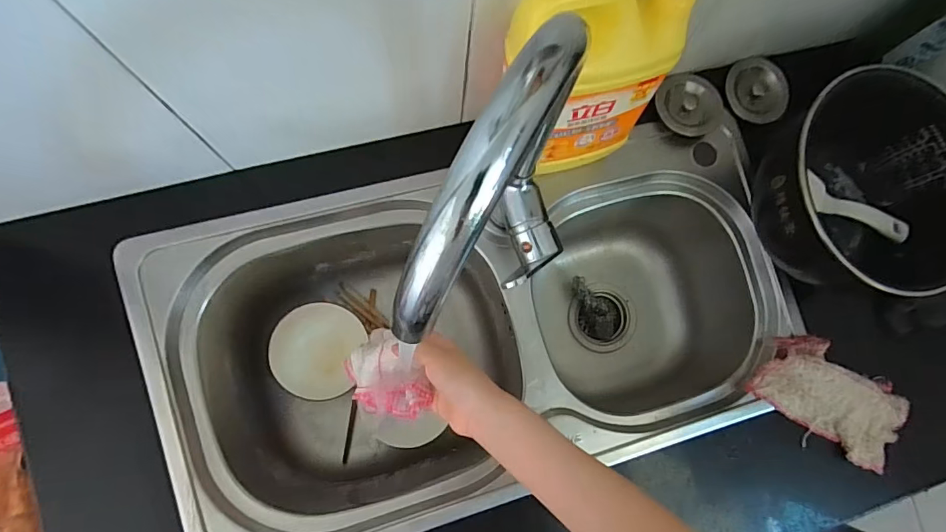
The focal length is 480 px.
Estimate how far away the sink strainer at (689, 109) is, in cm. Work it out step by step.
Edges: (654, 105), (724, 105)
Physical size ≈ 8.4 cm
Size in pixels = 724 - 654 = 70 px
Depth = focal length * physical size / size in pixels = 480 * 8.4 / 70 = 57.6 cm
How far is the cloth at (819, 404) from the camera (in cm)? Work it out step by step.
Edges: (773, 356), (896, 440)
Physical size ≈ 17.7 cm
Size in pixels = sqrt((896 - 773)^2 + (440 - 356)^2) = 149 px
Depth = focal length * physical size / size in pixels = 480 * 17.7 / 149 = 57.0 cm
